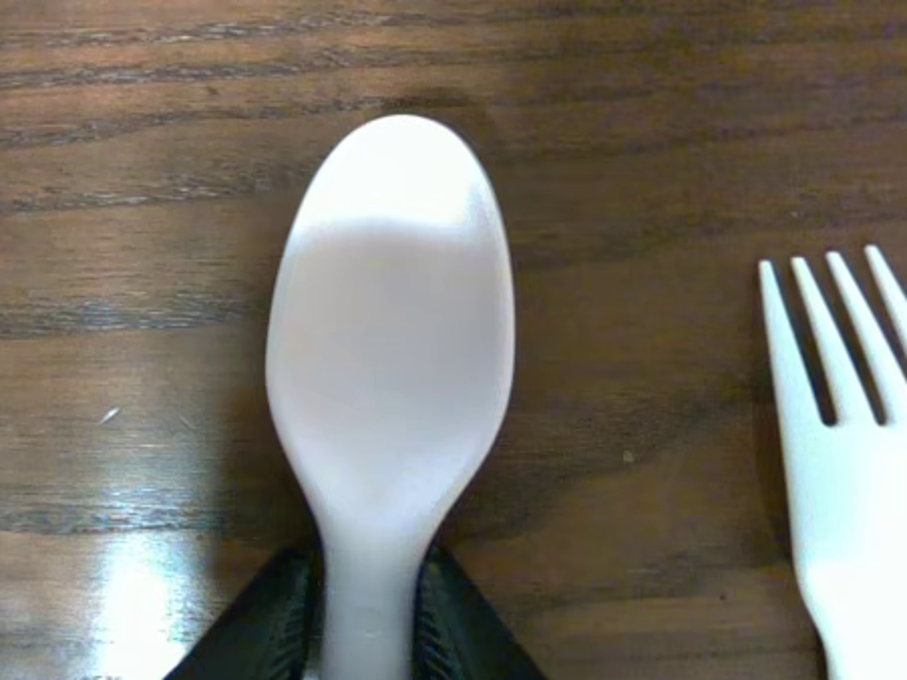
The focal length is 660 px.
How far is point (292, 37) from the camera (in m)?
0.092
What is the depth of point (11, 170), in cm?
9.4
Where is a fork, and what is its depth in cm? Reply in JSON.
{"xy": [885, 479], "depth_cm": 8.5}
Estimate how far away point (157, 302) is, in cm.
9.5
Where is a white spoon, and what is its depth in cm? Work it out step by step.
Pixel: (391, 332)
Endpoints: (274, 420), (501, 420)
Apparent size = 501 − 274 = 227 px
Real size ≈ 3.0 cm
Distance = focal length × real size / apparent size = 660 × 3.0 / 227 = 8.7 cm
